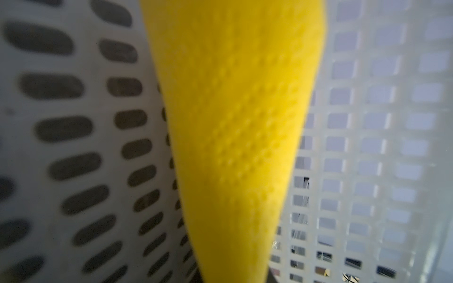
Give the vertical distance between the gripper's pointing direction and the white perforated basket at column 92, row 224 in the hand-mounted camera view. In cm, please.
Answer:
Up by 4.2 cm
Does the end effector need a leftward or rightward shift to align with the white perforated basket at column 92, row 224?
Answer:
Left
